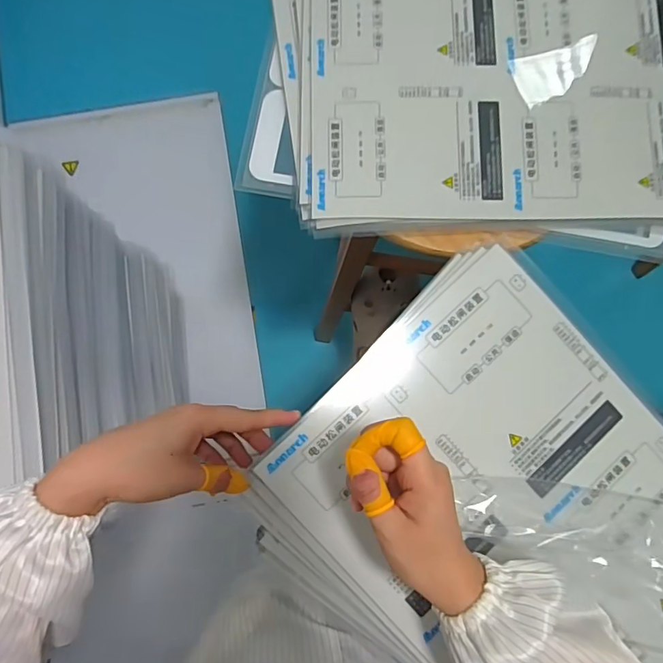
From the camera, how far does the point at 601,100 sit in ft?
1.60

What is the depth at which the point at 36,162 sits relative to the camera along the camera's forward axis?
0.58 metres

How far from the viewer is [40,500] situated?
290 mm

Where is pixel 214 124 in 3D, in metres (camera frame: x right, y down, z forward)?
(-0.282, -0.490, 1.226)

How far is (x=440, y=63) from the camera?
49.6 centimetres

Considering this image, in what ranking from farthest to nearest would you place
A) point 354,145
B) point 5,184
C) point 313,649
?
point 5,184, point 354,145, point 313,649

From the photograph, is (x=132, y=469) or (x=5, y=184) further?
(x=5, y=184)

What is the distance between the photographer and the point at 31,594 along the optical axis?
27.8 cm

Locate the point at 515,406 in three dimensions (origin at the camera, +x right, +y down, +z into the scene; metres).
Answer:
(0.153, 0.064, 0.401)

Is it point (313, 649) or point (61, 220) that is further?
point (61, 220)

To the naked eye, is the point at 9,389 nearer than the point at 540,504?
No

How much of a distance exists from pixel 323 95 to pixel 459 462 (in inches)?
14.33

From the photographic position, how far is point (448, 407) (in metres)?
0.39

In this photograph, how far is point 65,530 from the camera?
0.964ft

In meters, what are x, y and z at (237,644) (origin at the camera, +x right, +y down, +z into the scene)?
(-0.076, 0.255, 0.374)

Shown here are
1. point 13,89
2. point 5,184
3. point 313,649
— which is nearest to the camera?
point 313,649

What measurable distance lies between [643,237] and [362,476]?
380 millimetres

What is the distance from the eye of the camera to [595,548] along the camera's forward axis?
382 millimetres

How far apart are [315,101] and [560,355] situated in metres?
0.33

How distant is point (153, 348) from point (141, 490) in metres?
0.58

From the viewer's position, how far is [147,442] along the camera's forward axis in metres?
0.32

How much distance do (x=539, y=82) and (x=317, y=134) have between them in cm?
22.1

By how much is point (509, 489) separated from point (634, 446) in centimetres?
11.6
